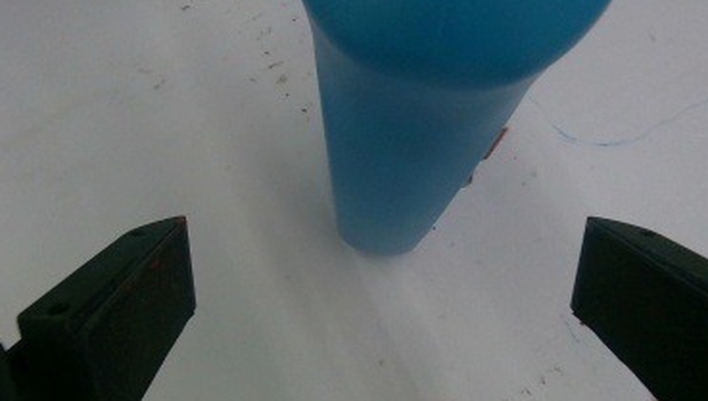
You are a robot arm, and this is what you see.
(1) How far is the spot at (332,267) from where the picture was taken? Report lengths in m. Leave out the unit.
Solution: 0.202
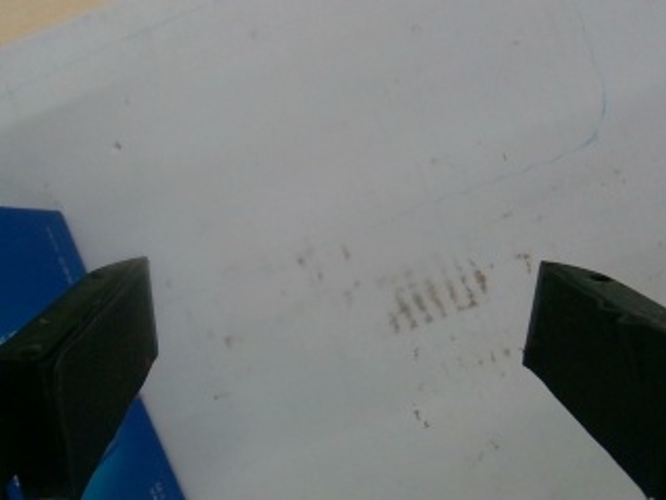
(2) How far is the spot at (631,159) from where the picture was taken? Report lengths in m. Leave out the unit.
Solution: 0.321
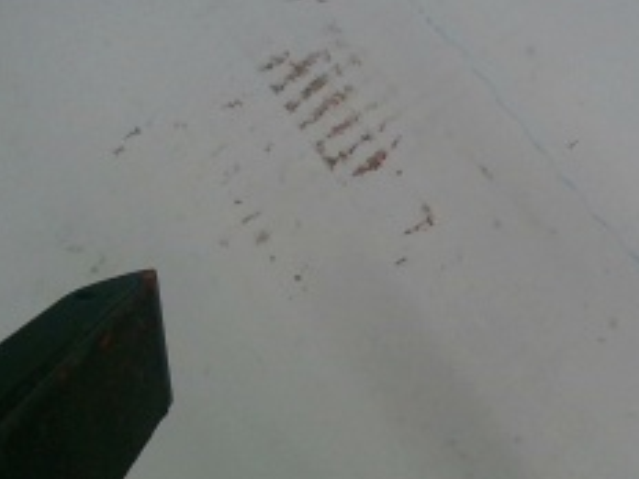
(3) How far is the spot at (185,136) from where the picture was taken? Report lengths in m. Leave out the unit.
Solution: 0.269
